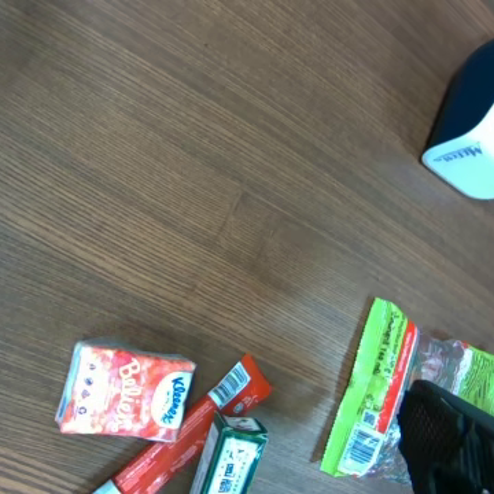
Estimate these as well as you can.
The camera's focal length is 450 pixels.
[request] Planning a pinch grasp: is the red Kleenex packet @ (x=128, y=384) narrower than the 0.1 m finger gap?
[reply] yes
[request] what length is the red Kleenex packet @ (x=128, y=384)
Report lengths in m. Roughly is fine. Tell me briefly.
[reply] around 0.07 m
